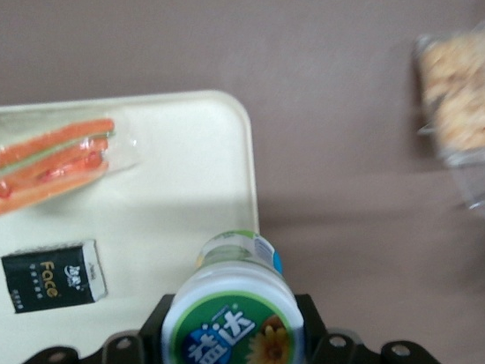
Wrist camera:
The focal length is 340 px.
Is distance camera to the green gum at pixel (233, 339) smaller than 190 millimeters? Answer yes or no.
yes
More than 80 millimeters between the camera and point (205, 293)? Answer yes or no.
yes
Could you tell me how far apart point (93, 322) and the green gum at pixel (233, 339) really are? Use millimeters.
269 millimeters
